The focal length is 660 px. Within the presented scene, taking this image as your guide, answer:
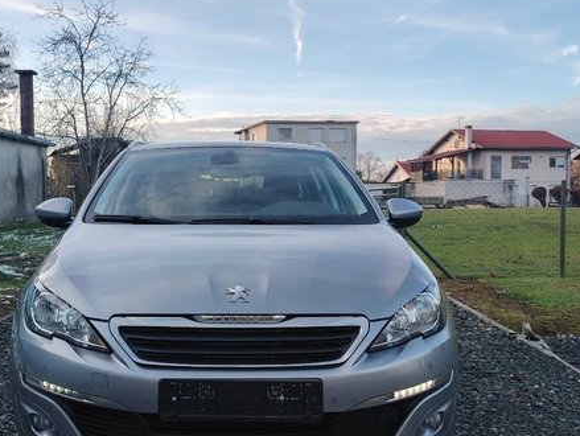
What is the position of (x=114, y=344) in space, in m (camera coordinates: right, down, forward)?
(-0.67, 0.48, 2.45)

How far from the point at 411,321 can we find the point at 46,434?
5.05 ft

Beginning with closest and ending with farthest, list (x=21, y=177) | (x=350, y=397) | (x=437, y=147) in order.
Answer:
(x=350, y=397), (x=21, y=177), (x=437, y=147)

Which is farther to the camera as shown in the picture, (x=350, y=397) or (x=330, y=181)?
(x=330, y=181)

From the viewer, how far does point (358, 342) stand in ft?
8.32

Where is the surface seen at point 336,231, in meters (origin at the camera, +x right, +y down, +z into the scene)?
(0.23, 0.07, 3.37)

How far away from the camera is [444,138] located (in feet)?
238

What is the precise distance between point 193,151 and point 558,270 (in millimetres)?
7730

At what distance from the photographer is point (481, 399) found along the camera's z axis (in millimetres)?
4069

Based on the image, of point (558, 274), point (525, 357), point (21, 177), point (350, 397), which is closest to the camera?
point (350, 397)

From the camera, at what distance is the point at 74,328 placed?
2536 millimetres

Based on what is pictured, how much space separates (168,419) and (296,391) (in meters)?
0.48

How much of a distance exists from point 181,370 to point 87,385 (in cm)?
37

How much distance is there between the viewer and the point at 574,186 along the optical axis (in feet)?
155

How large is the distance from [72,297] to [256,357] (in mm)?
808

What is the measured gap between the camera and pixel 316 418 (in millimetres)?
2419

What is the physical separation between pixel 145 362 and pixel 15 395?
2.27ft

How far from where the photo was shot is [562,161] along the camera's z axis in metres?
68.0

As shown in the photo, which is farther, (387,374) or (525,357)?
(525,357)

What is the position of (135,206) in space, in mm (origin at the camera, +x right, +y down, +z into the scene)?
(-876, -63, 3687)

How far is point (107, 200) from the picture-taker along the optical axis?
3.78 metres

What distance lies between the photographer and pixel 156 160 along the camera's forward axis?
4.24 metres

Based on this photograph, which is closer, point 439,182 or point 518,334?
point 518,334
